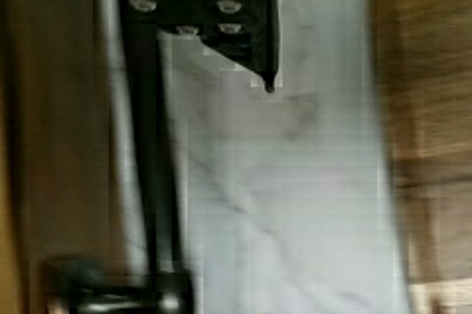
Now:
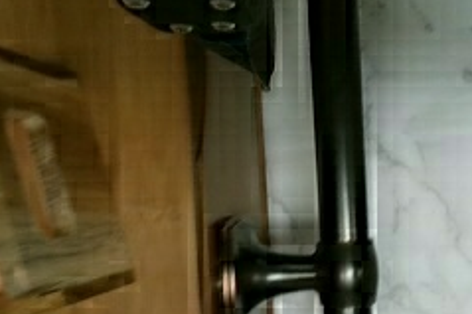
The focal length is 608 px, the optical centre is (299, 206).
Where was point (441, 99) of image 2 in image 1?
[271, 155]
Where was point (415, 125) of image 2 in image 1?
[251, 177]
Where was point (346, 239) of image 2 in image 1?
[163, 271]
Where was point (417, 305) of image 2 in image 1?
out of view
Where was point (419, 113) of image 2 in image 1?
[254, 167]
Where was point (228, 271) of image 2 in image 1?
[56, 301]
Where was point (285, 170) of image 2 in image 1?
hidden
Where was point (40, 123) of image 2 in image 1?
out of view
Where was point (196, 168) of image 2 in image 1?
[18, 213]
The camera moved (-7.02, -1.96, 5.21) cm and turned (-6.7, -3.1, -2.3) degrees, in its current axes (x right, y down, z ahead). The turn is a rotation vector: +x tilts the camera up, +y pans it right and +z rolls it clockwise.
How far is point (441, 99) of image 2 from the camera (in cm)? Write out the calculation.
Match in image 1: (271, 155)
Lens distortion: small
Without the rotation = (271, 155) rotated by (6.7, 3.1, 2.3) degrees = (307, 82)
Parallax in x = 307 - 441 = -134 px
Pixels from centre = 307 - 299 = 8 px
Depth = (focal length * move right - pixels from centre * move ahead) / parallax = (608 * (-7.02) - 8 * 5.21) / (-134) = (-4268.16 - 41.68) / (-134) = -4309.84 / (-134) = 32.2 cm
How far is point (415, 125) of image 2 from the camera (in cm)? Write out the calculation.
Match in image 1: (251, 177)
Lens distortion: small
Without the rotation = (251, 177) rotated by (6.7, 3.1, 2.3) degrees = (286, 104)
Parallax in x = 286 - 415 = -129 px
Pixels from centre = 286 - 299 = -13 px
Depth = (focal length * move right - pixels from centre * move ahead) / parallax = (608 * (-7.02) - (-13) * 5.21) / (-129) = (-4268.16 - (-67.73)) / (-129) = -4200.43 / (-129) = 32.6 cm
